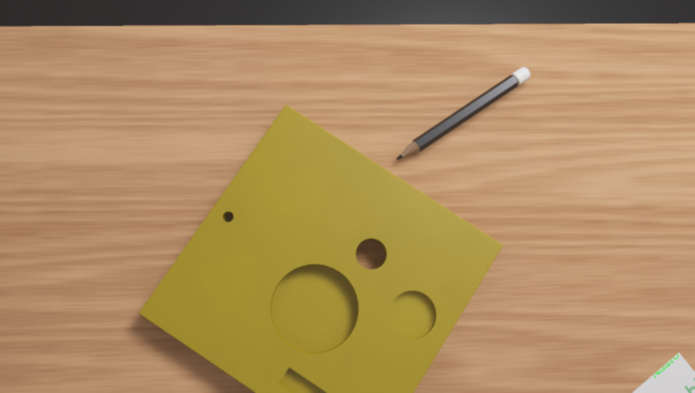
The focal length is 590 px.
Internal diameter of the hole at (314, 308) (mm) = 50 mm
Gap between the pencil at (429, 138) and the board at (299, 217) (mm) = 11 mm
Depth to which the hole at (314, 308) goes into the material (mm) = 8 mm
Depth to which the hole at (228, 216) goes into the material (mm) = 9 mm
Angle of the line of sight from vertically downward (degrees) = 9 deg
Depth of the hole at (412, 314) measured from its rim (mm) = 4 mm
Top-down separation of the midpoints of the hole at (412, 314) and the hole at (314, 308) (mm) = 56 mm
